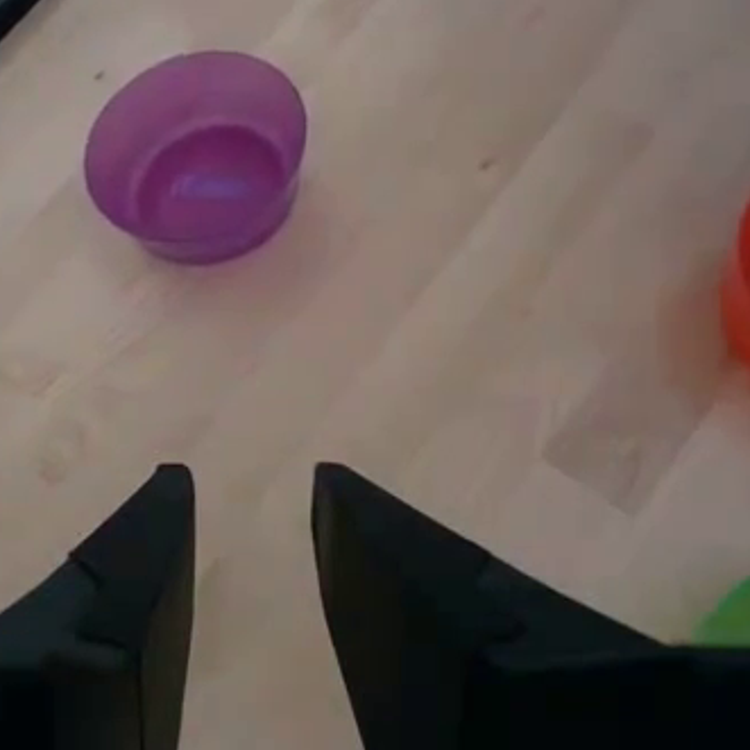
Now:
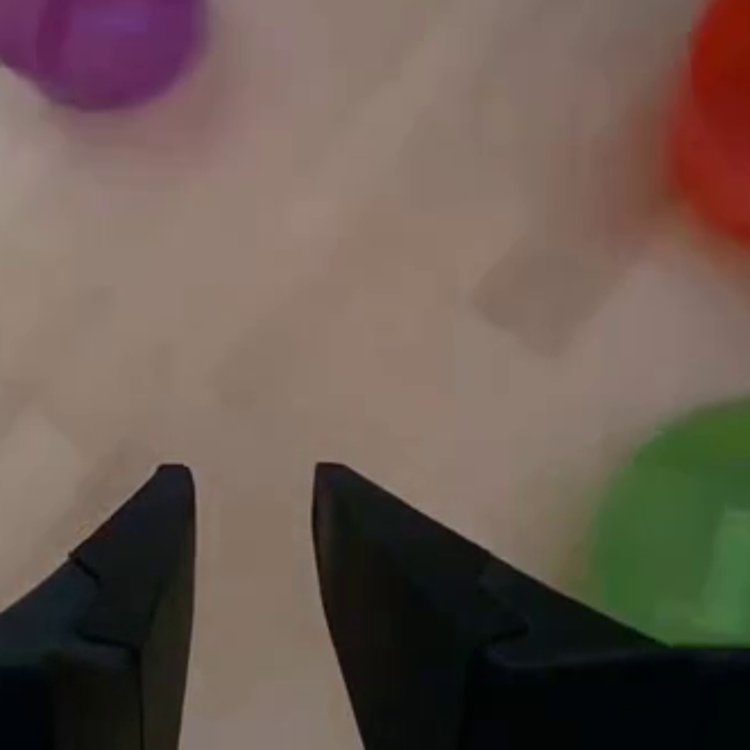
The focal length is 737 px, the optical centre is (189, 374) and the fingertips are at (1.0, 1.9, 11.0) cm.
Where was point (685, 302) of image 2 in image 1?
out of view
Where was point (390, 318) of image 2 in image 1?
[467, 462]
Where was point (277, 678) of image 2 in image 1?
out of view
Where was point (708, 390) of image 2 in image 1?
out of view
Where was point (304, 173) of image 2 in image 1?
[382, 324]
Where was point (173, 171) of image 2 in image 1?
[260, 319]
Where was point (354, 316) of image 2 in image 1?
[431, 458]
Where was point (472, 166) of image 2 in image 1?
[540, 324]
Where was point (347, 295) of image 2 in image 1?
[424, 438]
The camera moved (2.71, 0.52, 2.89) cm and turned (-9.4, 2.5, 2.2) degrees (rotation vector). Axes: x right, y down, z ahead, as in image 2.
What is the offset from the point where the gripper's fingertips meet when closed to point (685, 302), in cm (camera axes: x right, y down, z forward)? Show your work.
In image 1: out of view, so can't triangulate
Estimated depth ≈ 28.6 cm
Right of the camera ≈ 19.5 cm
Down from the camera ≈ -2.8 cm
Offset = (right, down, depth) - fingertips = (19.5, -2.8, 28.6) - (1.0, 1.9, 11.0) = (18.5, -4.7, 17.6) cm
Would the fingertips close on that exact spot? no
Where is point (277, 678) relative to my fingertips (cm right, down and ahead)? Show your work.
In image 1: out of view, so can't triangulate
Estimated depth ≈ 29.4 cm
Right of the camera = (x - centre x) * depth / focal length = (277 - 189) * 29.4 / 737 = 3.5 cm
Down from the camera = (y - centre y) * depth / focal length = (678 - 374) * 29.4 / 737 = 12.1 cm
Offset = (right, down, depth) - fingertips = (3.5, 12.1, 29.4) - (1.0, 1.9, 11.0) = (2.5, 10.2, 18.4) cm
Would the fingertips close on that exact spot? no
